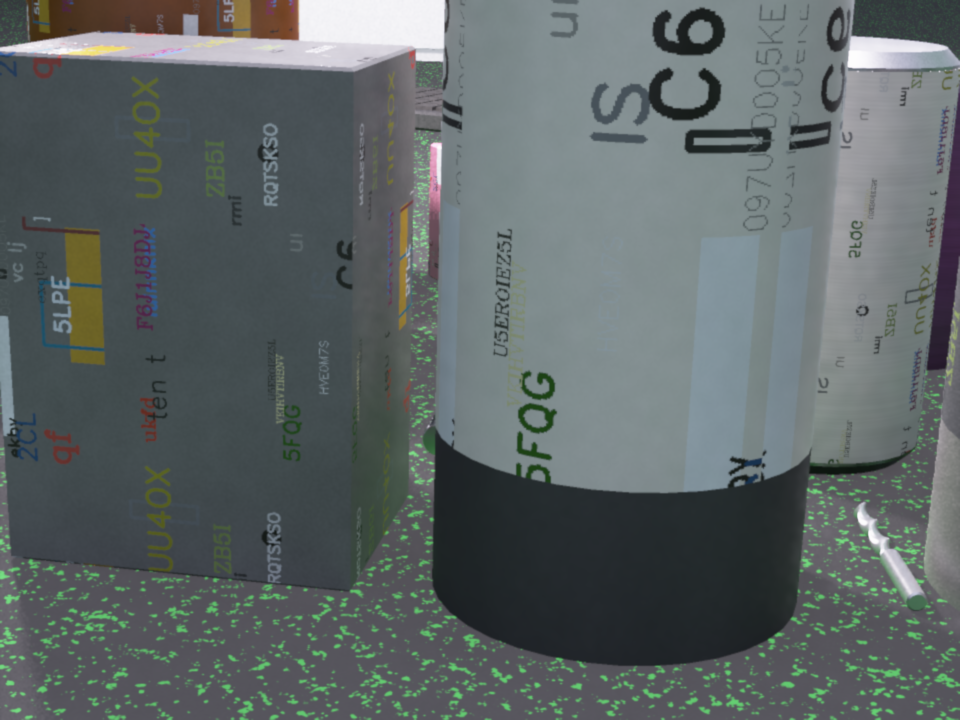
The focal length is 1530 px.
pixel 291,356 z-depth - 34.7 cm
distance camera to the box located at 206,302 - 34.7 cm
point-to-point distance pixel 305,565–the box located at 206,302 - 6.6 cm
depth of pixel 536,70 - 30.1 cm
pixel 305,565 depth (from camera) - 36.0 cm
